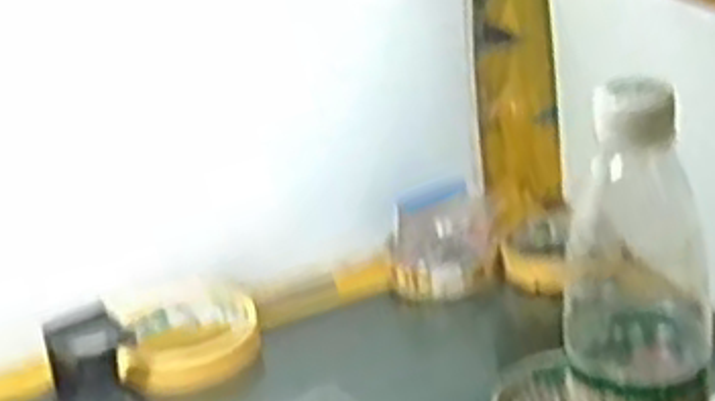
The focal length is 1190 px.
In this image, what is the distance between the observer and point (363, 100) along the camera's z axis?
0.881 metres

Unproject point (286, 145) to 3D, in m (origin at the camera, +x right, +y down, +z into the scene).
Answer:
(-0.052, -0.042, 0.904)

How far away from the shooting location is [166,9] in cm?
88.2

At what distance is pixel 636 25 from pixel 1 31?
44.6 centimetres

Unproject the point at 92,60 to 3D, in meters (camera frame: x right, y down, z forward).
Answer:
(-0.190, -0.103, 0.889)

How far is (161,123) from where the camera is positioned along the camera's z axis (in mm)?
905

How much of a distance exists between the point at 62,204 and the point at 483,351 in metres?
0.340

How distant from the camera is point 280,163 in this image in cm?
90.7

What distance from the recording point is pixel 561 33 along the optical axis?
0.852 metres

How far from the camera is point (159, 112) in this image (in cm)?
90.3

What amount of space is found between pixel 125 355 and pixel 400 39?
11.37 inches

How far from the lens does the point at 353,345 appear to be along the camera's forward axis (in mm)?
914

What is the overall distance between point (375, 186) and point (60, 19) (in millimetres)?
255

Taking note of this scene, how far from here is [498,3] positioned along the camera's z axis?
0.885 m

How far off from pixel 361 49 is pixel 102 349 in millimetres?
284

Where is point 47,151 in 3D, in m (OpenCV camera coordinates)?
(-0.222, -0.037, 0.898)

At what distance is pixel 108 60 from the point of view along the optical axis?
0.891 meters

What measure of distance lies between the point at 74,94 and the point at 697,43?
453 mm
